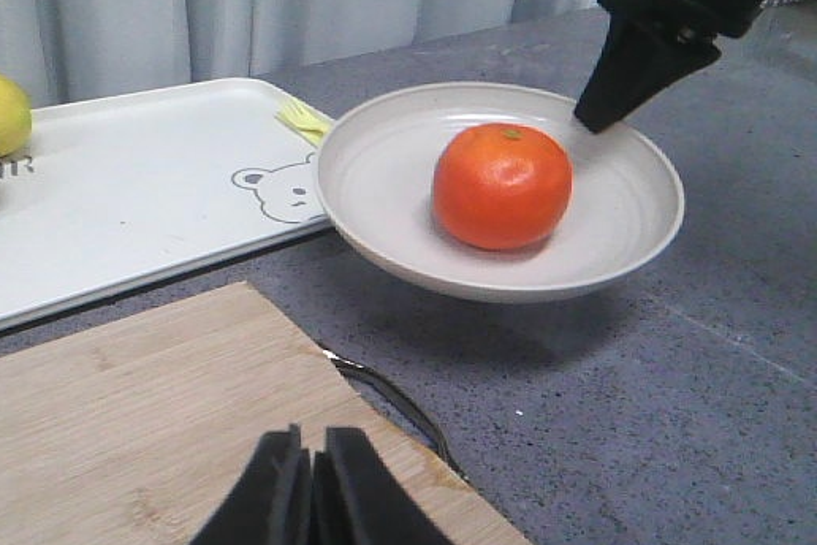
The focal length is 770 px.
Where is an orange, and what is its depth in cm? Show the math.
Position in the image: (502, 176)
Opposite edges: (433, 186), (570, 186)
Apparent size = 570 - 433 = 137 px
Actual size ≈ 7.1 cm
Distance from the camera = focal length × actual size / apparent size = 770 × 7.1 / 137 = 39.9 cm
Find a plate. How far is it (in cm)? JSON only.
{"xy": [379, 154], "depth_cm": 47.4}
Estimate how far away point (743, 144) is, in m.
0.690
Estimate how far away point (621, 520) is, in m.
0.334
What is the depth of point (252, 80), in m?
0.718
